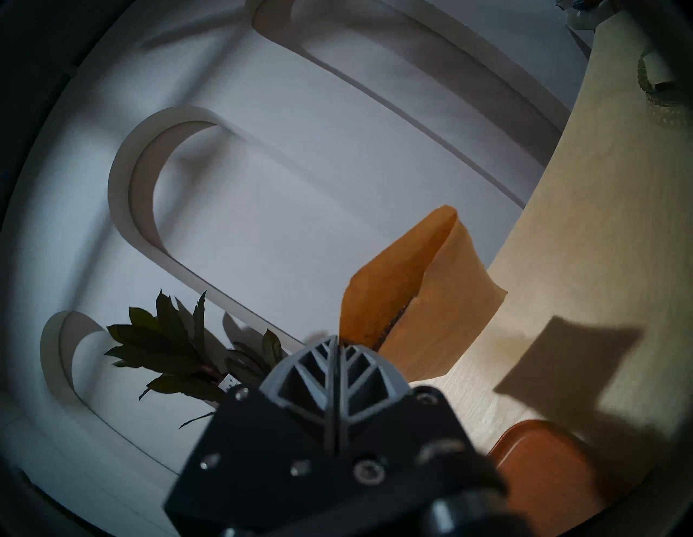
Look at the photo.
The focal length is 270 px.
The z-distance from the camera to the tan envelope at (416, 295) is 14 centimetres.
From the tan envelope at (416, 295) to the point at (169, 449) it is 217 centimetres.
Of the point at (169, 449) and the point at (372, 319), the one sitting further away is the point at (169, 449).
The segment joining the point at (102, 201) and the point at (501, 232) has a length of 217 centimetres.
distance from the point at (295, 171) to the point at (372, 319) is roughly 143 centimetres
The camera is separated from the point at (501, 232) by 138 centimetres.
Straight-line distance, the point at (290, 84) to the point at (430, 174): 86 centimetres.
